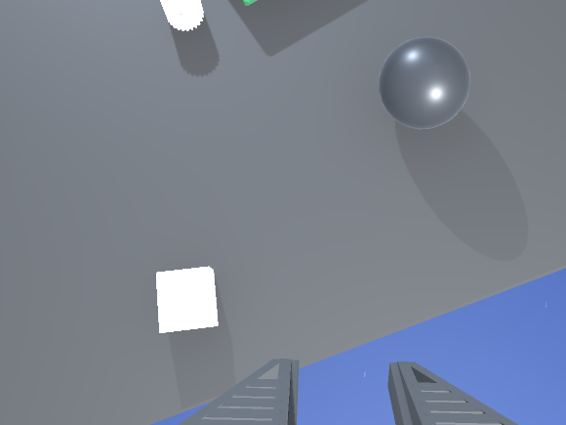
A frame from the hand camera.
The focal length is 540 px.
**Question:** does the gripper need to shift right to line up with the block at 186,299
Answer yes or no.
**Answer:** No

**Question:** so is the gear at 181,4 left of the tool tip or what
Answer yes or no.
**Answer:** Yes

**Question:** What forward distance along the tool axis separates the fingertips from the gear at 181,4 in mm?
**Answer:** Approx. 260 mm

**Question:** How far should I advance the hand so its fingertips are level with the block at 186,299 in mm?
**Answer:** Approx. 164 mm

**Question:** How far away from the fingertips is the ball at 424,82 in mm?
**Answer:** Approx. 220 mm

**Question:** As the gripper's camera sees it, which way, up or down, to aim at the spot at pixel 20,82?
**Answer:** Up

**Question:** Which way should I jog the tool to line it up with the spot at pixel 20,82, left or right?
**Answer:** Left

